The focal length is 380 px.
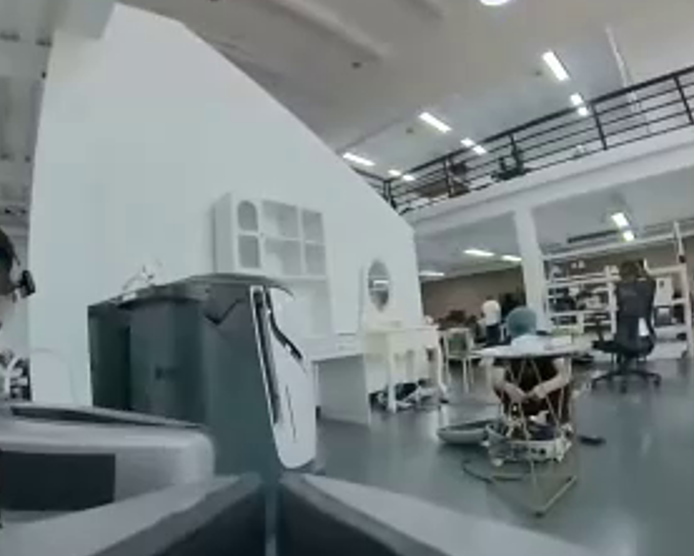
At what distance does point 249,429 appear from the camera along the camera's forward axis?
4.156 feet

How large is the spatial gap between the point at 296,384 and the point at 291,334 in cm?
21.3

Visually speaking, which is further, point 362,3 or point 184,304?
point 362,3

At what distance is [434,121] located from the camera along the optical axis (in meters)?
7.071

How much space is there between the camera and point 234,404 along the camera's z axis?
1.244 meters

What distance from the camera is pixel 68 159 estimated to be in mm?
1262

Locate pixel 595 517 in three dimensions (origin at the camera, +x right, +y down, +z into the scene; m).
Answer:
(0.980, 0.888, 1.208)

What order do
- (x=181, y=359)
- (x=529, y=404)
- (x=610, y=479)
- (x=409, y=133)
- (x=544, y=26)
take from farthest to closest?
(x=409, y=133), (x=544, y=26), (x=529, y=404), (x=610, y=479), (x=181, y=359)

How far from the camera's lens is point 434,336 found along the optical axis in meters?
3.817

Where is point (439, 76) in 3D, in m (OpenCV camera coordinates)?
(1.611, -3.327, 5.932)

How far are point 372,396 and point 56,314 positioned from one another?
2.724 meters

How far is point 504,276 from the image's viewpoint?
26.124 feet

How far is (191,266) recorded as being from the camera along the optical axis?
2.308 meters

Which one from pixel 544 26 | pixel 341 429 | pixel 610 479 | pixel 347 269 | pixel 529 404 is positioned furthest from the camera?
pixel 544 26

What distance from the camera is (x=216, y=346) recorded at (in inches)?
48.49

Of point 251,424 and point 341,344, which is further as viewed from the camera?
point 341,344

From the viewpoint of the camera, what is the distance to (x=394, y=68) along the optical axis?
6247mm

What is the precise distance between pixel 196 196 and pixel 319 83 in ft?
16.406

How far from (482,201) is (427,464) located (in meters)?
4.384

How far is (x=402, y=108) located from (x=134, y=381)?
6356mm

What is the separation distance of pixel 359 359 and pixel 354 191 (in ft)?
5.571

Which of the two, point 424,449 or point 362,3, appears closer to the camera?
point 424,449

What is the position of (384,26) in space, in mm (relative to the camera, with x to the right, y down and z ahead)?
(721, -4063, 5574)
